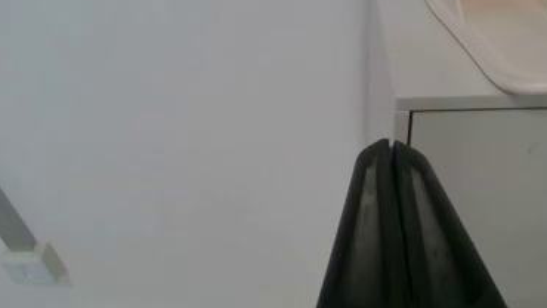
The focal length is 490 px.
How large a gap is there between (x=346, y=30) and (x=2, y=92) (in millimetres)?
454

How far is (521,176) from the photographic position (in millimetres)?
331

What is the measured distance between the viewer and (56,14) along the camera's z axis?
61.7cm

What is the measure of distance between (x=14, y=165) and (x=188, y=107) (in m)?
0.29

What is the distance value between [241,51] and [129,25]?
5.25 inches

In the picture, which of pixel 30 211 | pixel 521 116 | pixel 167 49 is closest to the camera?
pixel 521 116

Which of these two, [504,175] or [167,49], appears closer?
[504,175]

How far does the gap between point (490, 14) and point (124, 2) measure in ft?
1.38

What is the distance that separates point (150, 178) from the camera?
76.2 cm

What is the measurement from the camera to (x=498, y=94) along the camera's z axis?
291 mm

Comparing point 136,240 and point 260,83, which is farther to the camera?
point 136,240

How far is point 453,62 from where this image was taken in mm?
324

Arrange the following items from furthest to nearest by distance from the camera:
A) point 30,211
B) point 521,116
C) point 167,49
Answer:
point 30,211, point 167,49, point 521,116

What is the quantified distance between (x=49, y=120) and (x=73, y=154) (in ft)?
0.19

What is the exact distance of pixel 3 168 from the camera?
77.2 cm

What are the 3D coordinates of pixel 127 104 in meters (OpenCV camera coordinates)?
(-0.190, -0.065, 0.684)

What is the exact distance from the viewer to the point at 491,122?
0.993 feet

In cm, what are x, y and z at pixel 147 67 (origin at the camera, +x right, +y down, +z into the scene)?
(-15.6, -10.8, 64.7)

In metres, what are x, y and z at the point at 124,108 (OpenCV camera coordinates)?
(-0.195, -0.059, 0.688)

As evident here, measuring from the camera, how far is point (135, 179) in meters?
0.77

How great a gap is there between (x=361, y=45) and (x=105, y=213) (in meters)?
0.49

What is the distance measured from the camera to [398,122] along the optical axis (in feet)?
1.00

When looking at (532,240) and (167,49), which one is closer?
(532,240)
